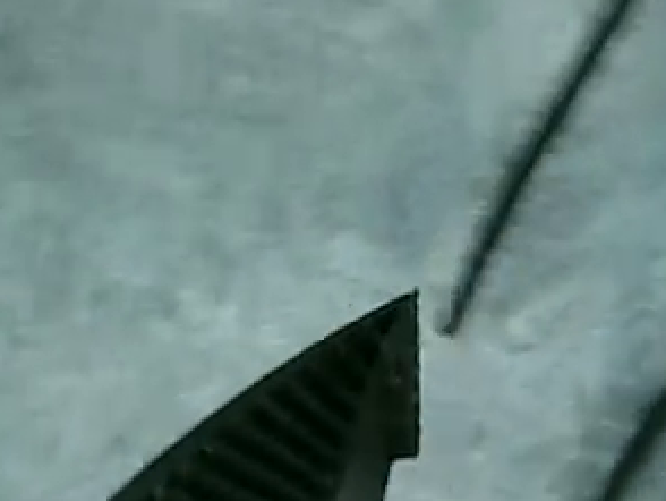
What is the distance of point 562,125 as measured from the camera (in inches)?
5.42

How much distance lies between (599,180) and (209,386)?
0.227 feet

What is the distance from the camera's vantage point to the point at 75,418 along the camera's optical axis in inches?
6.83

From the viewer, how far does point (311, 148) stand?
145 mm

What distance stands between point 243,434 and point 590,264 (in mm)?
64

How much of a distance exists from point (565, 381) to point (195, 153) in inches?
2.58

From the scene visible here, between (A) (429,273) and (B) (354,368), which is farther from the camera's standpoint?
(A) (429,273)

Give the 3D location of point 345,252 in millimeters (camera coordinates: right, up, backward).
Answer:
(2, 0, -152)

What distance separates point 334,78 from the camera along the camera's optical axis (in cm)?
13.9

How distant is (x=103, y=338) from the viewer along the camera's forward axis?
16.5 centimetres

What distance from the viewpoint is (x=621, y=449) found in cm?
16.5

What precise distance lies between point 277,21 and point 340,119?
1.6 centimetres

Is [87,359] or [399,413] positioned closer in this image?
[399,413]

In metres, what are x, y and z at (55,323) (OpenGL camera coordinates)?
(-0.042, -0.011, -0.165)

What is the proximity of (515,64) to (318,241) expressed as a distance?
39mm

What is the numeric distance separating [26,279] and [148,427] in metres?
0.031

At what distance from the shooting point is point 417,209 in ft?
0.482

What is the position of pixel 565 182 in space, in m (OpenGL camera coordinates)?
(0.032, 0.009, -0.141)

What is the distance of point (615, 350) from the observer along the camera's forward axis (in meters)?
0.154

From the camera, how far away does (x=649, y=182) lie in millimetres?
139

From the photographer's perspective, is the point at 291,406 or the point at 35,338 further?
the point at 35,338
